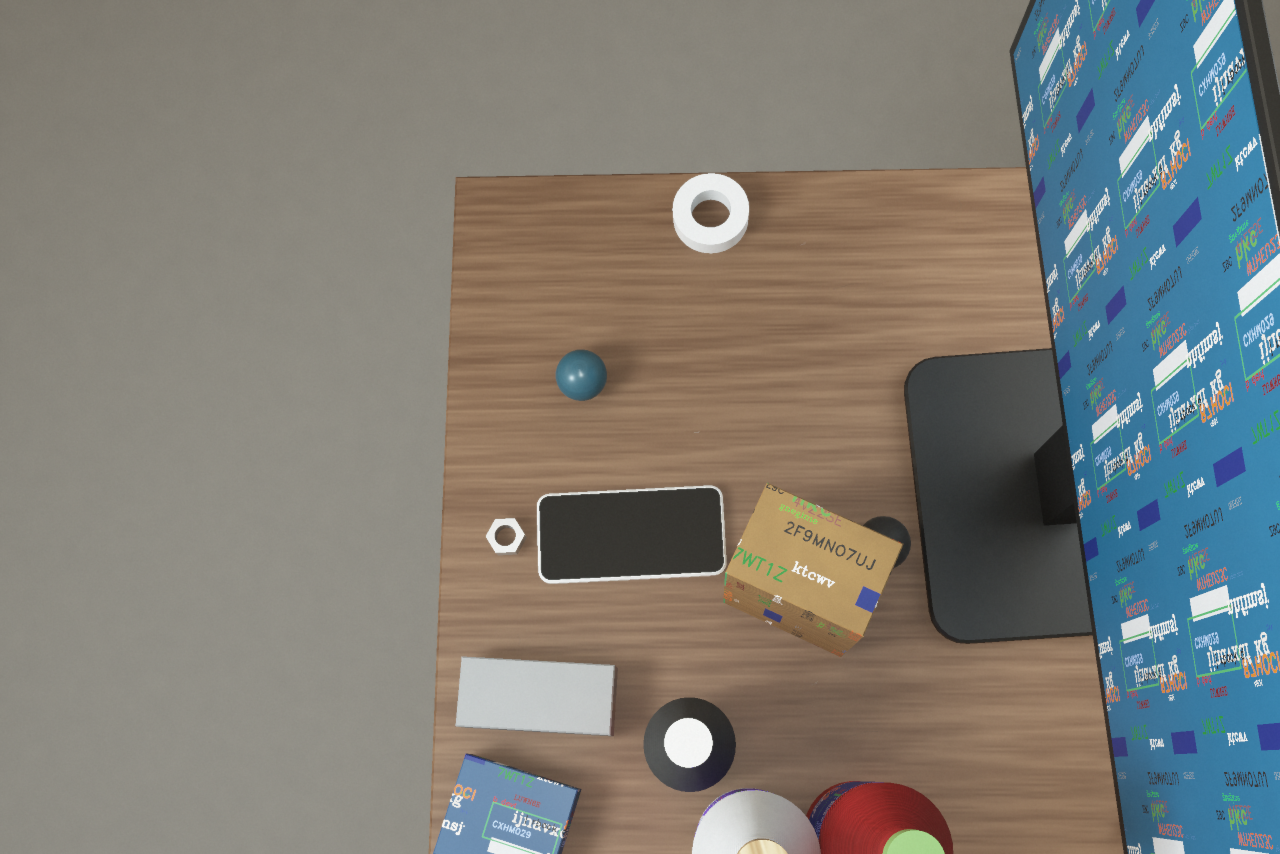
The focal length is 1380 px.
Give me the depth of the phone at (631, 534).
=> The distance between the lens and the phone at (631, 534) is 1044 millimetres.
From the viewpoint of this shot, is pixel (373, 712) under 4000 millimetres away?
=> yes
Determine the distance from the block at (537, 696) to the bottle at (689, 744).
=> The real-world distance between the block at (537, 696) and the bottle at (689, 744) is approximately 169 millimetres.
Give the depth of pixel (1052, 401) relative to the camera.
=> As far as I can tell, pixel (1052, 401) is 1051 millimetres from the camera.
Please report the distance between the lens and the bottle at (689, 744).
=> From the lens, the bottle at (689, 744) is about 861 millimetres away.
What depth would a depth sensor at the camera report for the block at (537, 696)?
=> The distance from the camera to the block at (537, 696) is 993 millimetres.
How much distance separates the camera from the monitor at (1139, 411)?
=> From the viewpoint of this photo, the monitor at (1139, 411) is 762 millimetres away.
